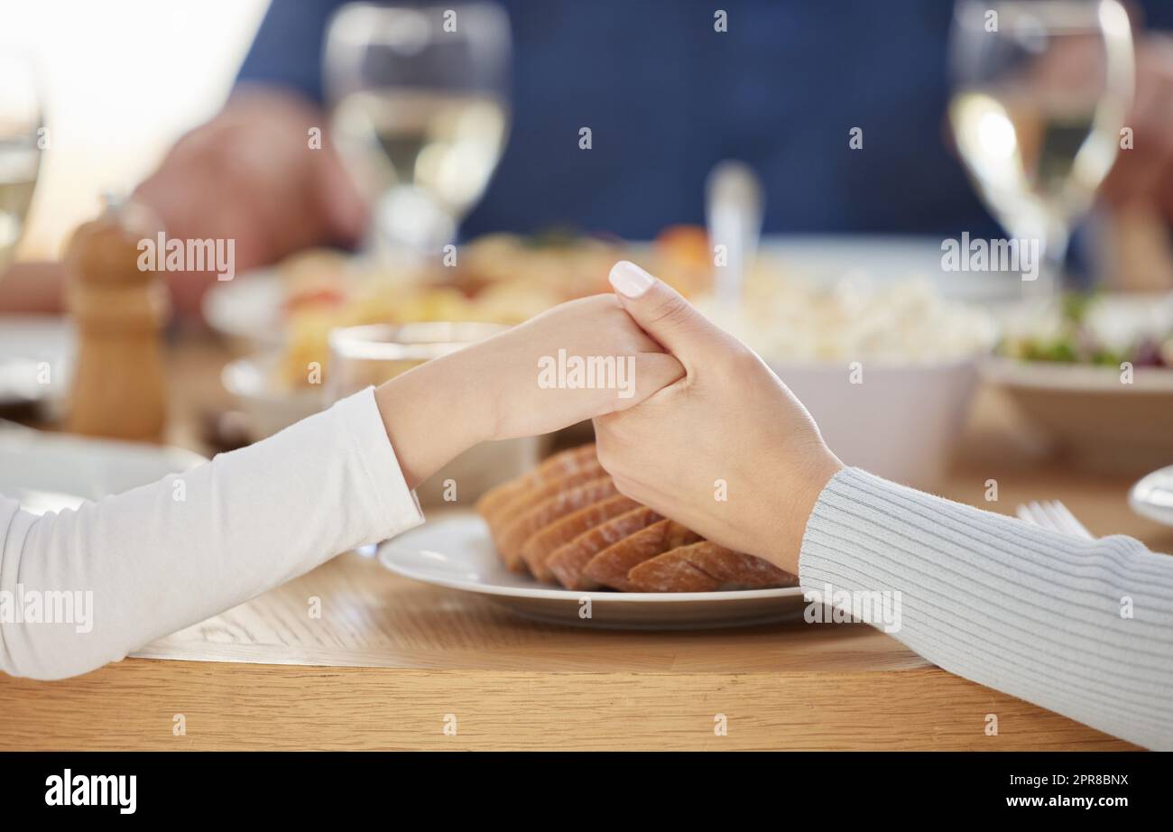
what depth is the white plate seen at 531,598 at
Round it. 103 cm
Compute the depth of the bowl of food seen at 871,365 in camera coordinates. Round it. 123 cm
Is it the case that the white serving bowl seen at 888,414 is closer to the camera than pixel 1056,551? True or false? false
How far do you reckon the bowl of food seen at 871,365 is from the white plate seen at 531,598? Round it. 31 cm
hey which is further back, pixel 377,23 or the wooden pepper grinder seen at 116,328 pixel 377,23
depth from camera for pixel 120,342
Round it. 138 cm
